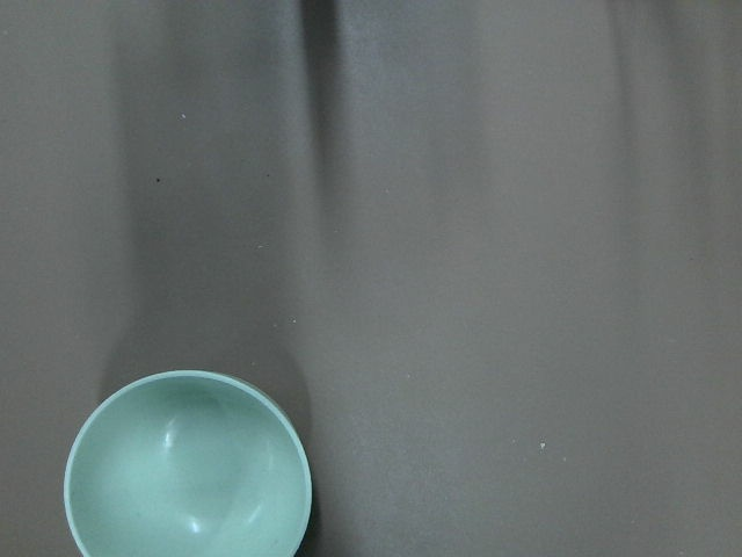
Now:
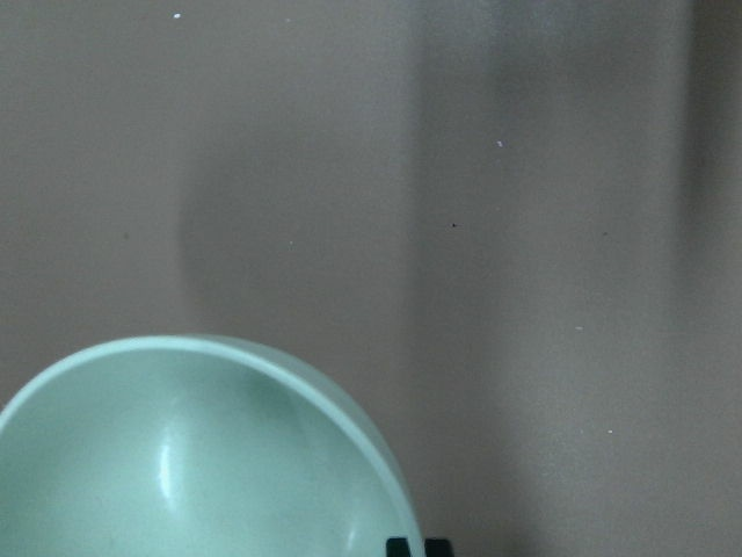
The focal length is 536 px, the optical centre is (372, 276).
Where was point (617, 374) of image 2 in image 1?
[292, 276]
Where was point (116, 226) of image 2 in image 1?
out of view
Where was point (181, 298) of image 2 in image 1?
out of view
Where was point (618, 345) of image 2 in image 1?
[289, 255]
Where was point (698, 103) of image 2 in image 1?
[314, 77]
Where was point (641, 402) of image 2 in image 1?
[312, 294]
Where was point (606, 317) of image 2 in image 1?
[278, 235]
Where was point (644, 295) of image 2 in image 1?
[300, 215]
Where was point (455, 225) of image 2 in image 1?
[158, 180]
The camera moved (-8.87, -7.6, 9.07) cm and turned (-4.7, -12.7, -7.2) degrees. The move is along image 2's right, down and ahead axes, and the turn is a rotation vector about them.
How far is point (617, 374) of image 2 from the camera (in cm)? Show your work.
In image 1: (292, 276)
Lens distortion: small
Corrected for the turn = (292, 276) rotated by (4.7, 12.7, 7.2) degrees = (415, 230)
Shift in x = 415 - 617 = -202 px
Pixels from centre = 415 - 372 = 43 px
Depth = (focal length · move right - pixels from centre · move ahead) / shift = (536 · (-8.87) - 43 · 9.07) / (-202) = (-4754.32 - 390.01) / (-202) = -5144.33 / (-202) = 25.5 cm
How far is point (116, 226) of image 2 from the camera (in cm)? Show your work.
In image 1: out of view, so can't triangulate
Depth ≈ 30.1 cm
